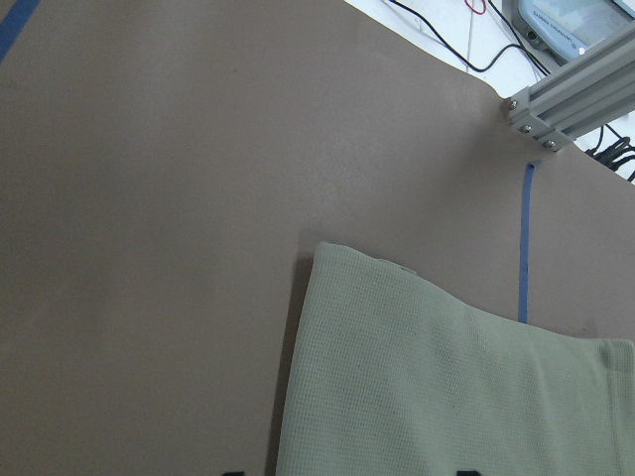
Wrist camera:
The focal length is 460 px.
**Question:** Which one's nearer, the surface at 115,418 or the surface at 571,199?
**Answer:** The surface at 115,418 is closer to the camera.

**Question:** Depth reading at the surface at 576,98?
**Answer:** 38.9 cm, roughly.

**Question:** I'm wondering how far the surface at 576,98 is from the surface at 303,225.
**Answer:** The distance is about 26.8 cm.

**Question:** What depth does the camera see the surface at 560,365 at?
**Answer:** The camera is 37.7 cm from the surface at 560,365.

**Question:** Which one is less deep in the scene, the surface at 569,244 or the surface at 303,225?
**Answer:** It's the surface at 303,225.

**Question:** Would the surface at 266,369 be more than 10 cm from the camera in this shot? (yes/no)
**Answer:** Yes.

